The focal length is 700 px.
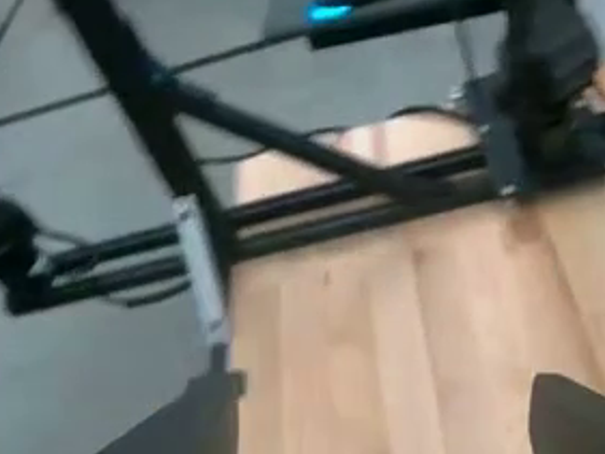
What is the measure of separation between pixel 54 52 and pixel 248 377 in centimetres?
331.2

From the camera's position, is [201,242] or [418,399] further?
[201,242]

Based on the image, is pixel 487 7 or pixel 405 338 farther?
pixel 487 7

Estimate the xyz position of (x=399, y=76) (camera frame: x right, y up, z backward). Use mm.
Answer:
(354, 542, -2557)

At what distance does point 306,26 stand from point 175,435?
958mm

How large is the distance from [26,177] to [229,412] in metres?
2.975

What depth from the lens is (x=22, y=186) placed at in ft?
9.228

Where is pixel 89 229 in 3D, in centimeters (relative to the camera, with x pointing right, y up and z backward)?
(-74.4, -1.1, -247.4)

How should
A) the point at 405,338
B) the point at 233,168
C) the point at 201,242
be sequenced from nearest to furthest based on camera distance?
the point at 405,338
the point at 201,242
the point at 233,168

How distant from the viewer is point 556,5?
0.608 meters

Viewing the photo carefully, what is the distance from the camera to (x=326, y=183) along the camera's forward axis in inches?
31.91

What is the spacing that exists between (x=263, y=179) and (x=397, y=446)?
1.346 ft

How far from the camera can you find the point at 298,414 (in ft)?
2.057

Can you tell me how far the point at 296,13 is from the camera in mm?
1013

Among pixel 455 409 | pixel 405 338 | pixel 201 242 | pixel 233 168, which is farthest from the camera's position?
pixel 233 168

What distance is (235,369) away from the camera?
687mm

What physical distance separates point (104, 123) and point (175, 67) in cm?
40.7

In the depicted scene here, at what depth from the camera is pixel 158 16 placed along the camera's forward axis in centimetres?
351.9

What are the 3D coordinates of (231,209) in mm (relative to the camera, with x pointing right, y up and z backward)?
(-83, 19, -828)

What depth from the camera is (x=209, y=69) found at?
9.918ft

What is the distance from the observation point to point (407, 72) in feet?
8.363

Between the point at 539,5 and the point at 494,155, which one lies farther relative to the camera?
the point at 494,155

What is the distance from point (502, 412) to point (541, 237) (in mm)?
197
